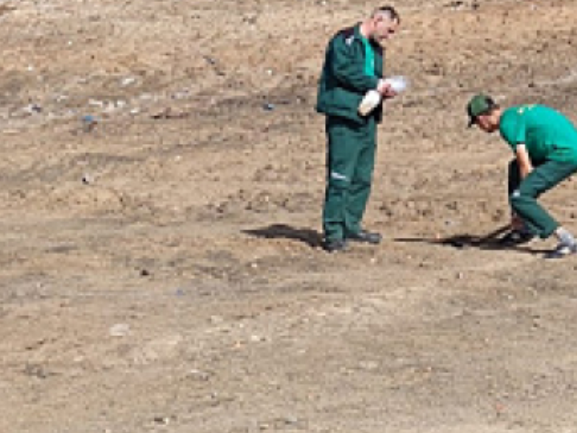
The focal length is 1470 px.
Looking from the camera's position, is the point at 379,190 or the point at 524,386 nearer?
the point at 524,386

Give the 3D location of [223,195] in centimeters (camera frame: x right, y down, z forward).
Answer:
(-59, -20, 1364)

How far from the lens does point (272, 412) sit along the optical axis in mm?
7162

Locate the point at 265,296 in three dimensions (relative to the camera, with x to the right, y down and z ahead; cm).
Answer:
(-14, 51, 957)

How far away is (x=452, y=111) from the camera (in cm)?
1598

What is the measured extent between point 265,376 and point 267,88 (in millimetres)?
10427

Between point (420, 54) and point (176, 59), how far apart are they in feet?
11.0

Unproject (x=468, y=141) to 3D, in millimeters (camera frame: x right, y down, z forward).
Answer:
(1807, -745, 14694)

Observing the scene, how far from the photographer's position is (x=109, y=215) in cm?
1336

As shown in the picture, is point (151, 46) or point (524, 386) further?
point (151, 46)

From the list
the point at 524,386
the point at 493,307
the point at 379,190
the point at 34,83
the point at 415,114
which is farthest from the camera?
the point at 34,83

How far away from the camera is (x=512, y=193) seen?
397 inches

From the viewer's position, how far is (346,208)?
10694 millimetres

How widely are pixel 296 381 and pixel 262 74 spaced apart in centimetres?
1104

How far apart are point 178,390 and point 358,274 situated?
103 inches

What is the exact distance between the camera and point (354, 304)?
29.7 ft

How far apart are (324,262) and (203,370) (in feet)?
8.69

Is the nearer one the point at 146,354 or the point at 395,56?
the point at 146,354

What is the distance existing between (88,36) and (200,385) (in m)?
13.7

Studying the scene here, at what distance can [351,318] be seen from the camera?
878cm

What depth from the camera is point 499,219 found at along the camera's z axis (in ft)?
38.7

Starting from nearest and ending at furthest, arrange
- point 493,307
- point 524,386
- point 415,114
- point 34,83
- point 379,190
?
point 524,386
point 493,307
point 379,190
point 415,114
point 34,83

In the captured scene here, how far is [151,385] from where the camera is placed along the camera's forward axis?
7810 mm
